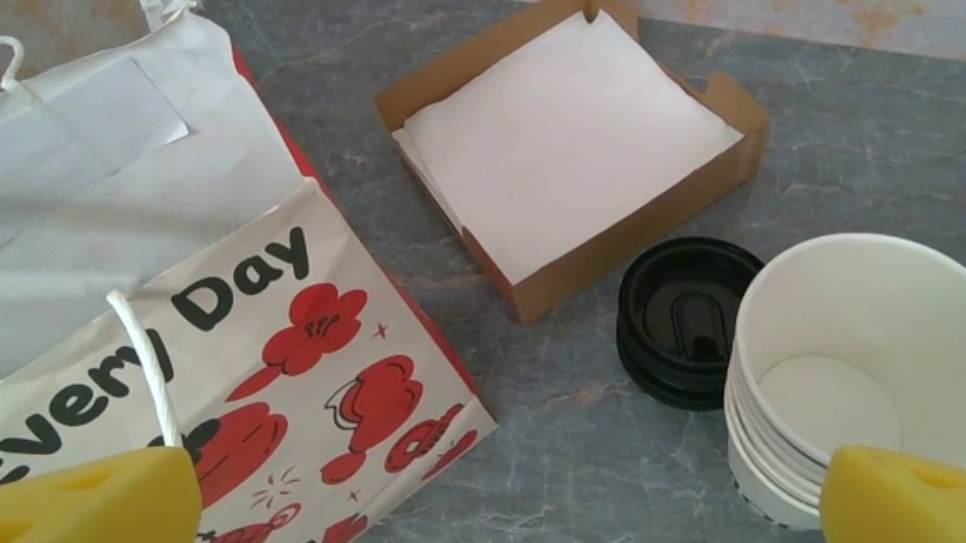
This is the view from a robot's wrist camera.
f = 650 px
The lateral move that lines the hand up with the bag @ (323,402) is 7 centimeters left.
To be level with the bag, the gripper must still advance 13 centimeters.
